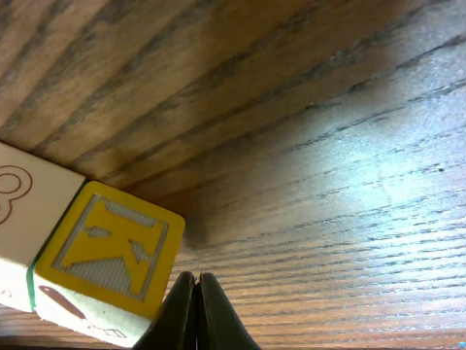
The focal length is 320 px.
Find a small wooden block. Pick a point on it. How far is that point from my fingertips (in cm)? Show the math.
Where the fingertips would meet: at (194, 289), depth ≈ 9.5 cm
Small wooden block: at (104, 265), depth ≈ 7.4 cm
Ahead = object depth − fingertip depth = 7.4 − 9.5 = -2.1 cm
Right of the fingertips ≈ -2.1 cm
Down from the fingertips ≈ -1.3 cm
Total distance = √(ahead² + right² + down²) = √((-2.1)² + (-2.1)² + (-1.3)²) = 3.2 cm
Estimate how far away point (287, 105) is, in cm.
6.0
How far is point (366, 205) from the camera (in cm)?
7.3
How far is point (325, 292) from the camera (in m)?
0.103
